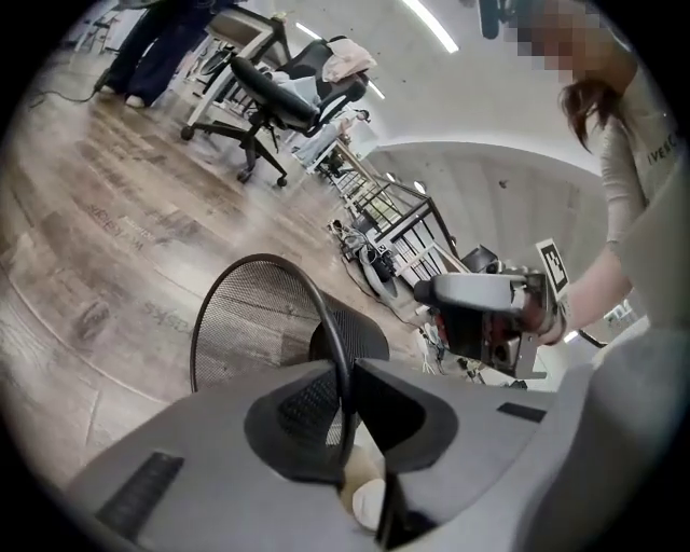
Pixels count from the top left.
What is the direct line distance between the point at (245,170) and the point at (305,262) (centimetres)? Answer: 54.2 cm.
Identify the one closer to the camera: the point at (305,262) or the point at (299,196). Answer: The point at (305,262).
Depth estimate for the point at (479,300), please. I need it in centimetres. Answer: 12.0 cm.
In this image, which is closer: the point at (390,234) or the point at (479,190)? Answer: The point at (390,234).
